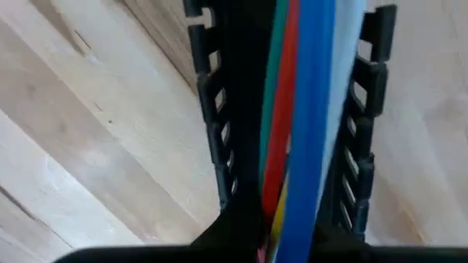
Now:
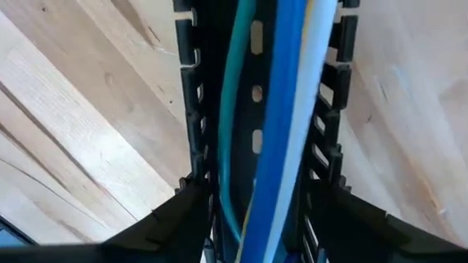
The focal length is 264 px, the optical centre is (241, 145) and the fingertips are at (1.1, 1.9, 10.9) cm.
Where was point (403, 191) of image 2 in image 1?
[384, 224]
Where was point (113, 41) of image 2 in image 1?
[33, 47]
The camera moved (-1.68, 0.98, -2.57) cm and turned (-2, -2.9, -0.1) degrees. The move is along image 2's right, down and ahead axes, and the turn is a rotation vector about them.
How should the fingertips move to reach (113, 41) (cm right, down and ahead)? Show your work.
Match in image 1: (33, 47)
Lens distortion: small
Corrected for the turn = (33, 47) rotated by (2, 2.9, 0.1) degrees = (51, 40)
Disparity in x = 51 - 113 = -62 px
Pixels from centre = 51 - 241 = -190 px
Depth = (focal length · move right - pixels from centre · move ahead) / disparity = (264 · (-1.68) - (-190) · (-2.57)) / (-62) = (-443.52 - 488.3) / (-62) = -931.82 / (-62) = 15.0 cm
Right of the camera ≈ -7.4 cm
Down from the camera ≈ -6.0 cm
From the fingertips = (right, down, depth) - fingertips = (-7.4, -6.0, 15.0) - (1.1, 1.9, 10.9) = (-8.5, -7.9, 4.1) cm
Between the fingers? no
